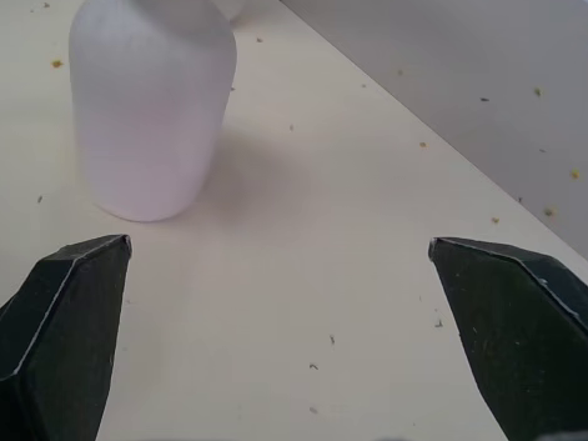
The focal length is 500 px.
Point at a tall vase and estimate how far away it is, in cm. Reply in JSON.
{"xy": [151, 43], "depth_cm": 19.6}
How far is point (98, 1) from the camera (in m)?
0.206
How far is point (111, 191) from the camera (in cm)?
26.2
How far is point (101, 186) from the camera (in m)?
0.263
